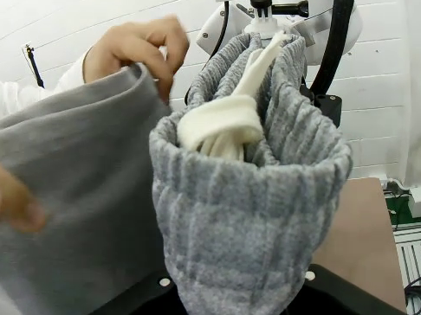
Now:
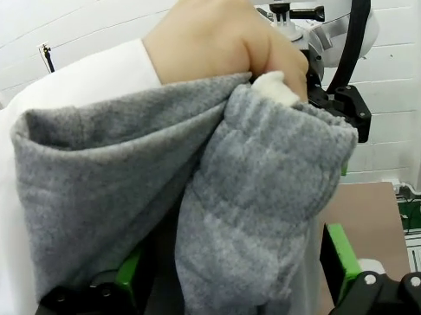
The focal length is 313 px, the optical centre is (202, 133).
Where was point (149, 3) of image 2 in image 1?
[132, 1]
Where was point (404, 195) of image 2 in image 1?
[391, 190]
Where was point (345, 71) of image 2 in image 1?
[328, 68]
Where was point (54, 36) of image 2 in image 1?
[37, 36]
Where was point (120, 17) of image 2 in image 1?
[104, 16]
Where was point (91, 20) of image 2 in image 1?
[74, 19]
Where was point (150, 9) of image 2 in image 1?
[133, 7]
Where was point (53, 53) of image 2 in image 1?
[36, 53]
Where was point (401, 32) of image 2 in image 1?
[387, 28]
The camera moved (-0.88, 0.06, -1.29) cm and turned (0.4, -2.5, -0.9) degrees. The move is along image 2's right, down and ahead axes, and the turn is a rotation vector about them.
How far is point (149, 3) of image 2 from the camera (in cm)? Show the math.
Match in image 1: (132, 1)
Lens distortion: too large to triangulate
Depth ≈ 177.8 cm
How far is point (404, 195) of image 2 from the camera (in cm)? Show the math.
Match in image 1: (391, 190)
Lens distortion: too large to triangulate
Depth ≈ 153.6 cm
